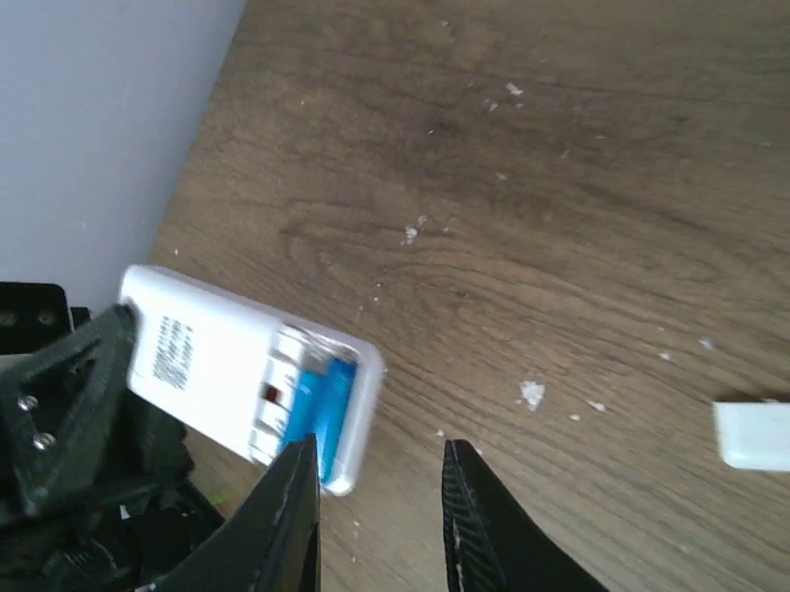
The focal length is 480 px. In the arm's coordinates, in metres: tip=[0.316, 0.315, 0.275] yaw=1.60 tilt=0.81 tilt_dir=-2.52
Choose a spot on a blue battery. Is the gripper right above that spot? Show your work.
Blue battery: pixel (341, 370)
Spot straight below the gripper: (598, 419)
Error right in the picture ≈ -0.043 m
Error up in the picture ≈ 0.022 m
Picture right, in the arm's axes = (cos(yaw), sin(yaw)) = (cos(1.60), sin(1.60)) = (-0.029, 1.000)
Picture up, in the arm's axes = (-sin(yaw), cos(yaw)) = (-1.000, -0.029)
Move = error right × picture right + error up × picture up = -0.043 × (-0.029, 1.000) + 0.022 × (-1.000, -0.029) = (-0.021, -0.044) m
Goal = tip + move = (0.316, 0.315) + (-0.021, -0.044) = (0.295, 0.271) m
Length of the move = √((-0.021)² + (-0.044)²) = 0.049 m
Lined up (within 0.02 m)? 0.049 ≥ 0.02, so no
